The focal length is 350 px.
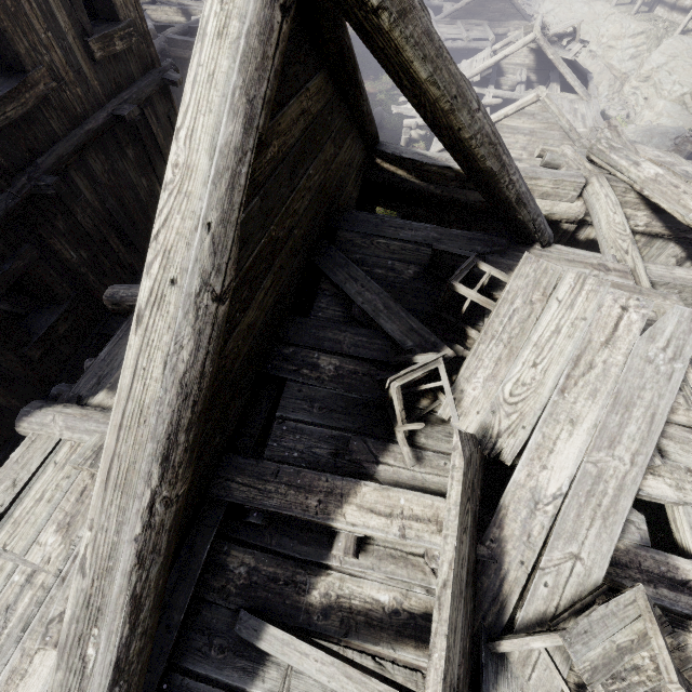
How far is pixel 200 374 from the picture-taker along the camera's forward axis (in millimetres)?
1835

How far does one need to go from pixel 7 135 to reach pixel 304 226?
4844 mm

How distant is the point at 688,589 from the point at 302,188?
4.69 m

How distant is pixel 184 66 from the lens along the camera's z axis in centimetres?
1797

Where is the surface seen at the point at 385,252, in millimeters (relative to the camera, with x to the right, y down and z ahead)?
(520, -1232, 4559)

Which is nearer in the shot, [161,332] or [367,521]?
[161,332]

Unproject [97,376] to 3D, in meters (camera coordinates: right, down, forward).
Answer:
(-2.93, 0.36, 4.09)

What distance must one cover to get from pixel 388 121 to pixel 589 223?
25.1m

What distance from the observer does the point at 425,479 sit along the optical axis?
3000 mm

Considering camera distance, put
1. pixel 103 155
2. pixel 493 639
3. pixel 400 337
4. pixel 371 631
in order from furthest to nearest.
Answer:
pixel 103 155 > pixel 400 337 > pixel 371 631 > pixel 493 639

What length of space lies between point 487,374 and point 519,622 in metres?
1.81

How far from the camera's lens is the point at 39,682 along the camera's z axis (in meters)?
2.40

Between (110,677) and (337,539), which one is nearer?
(110,677)

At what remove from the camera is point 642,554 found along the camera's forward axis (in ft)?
9.13

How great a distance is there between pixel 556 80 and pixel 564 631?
32.3 metres

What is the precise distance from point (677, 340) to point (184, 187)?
143 inches

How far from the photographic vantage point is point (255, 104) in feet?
5.99

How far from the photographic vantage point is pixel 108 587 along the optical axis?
5.58 ft

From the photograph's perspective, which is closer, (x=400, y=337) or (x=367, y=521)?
(x=367, y=521)

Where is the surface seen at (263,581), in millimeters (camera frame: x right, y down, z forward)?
(-647, 1840, 2707)

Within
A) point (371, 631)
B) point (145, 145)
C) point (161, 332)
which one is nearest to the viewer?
point (161, 332)

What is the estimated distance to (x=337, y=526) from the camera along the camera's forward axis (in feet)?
8.94

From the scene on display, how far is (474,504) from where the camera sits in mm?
2633
